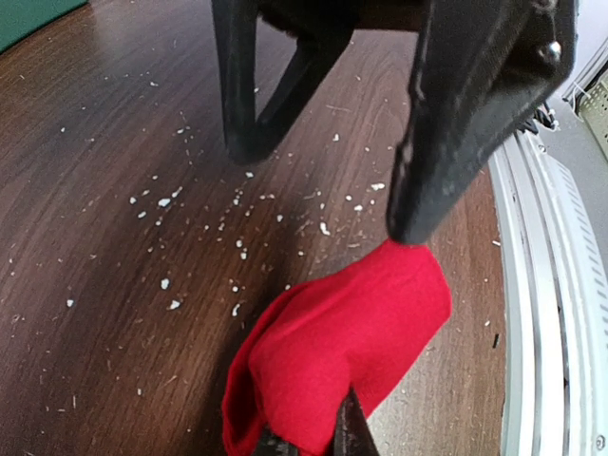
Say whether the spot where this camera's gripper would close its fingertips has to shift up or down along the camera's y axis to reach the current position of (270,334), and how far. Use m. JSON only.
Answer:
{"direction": "up", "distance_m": 0.026}

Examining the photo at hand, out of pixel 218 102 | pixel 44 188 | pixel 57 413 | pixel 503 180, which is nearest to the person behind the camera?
pixel 57 413

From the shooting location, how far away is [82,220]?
4.67 inches

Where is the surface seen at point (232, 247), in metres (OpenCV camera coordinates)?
(-0.034, 0.004, 0.133)

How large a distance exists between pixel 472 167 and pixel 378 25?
0.272 ft

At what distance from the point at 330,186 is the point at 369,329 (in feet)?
0.31

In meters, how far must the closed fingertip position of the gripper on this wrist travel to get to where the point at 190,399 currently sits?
0.04

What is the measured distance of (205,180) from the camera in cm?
14.7

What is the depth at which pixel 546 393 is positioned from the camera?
13.0cm

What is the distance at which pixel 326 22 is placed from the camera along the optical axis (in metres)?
0.11

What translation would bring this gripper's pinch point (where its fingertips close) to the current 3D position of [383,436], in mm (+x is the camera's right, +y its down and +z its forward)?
(27, 25, 12)

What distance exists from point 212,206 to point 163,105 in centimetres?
8.4

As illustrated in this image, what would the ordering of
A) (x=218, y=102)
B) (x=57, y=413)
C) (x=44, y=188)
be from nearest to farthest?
(x=57, y=413) → (x=44, y=188) → (x=218, y=102)

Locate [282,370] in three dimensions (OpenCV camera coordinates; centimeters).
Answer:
(-0.7, 3.3, 7.4)

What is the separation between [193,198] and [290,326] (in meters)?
0.09

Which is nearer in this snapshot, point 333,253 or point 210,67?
point 333,253

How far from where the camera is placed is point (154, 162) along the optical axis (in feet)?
0.48

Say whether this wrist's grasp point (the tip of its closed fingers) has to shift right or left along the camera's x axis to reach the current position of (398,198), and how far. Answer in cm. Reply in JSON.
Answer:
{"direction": "right", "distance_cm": 1.7}

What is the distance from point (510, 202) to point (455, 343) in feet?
0.43

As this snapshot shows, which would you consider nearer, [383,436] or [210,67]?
[383,436]

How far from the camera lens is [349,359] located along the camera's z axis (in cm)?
8.1

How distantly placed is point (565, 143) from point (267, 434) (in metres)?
0.46

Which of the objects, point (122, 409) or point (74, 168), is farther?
point (74, 168)

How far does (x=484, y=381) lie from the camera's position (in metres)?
0.13

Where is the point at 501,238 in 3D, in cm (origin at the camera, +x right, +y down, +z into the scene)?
(12.2, 0.1, 18.3)

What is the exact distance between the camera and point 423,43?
0.05 meters

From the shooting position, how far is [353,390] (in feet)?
0.28
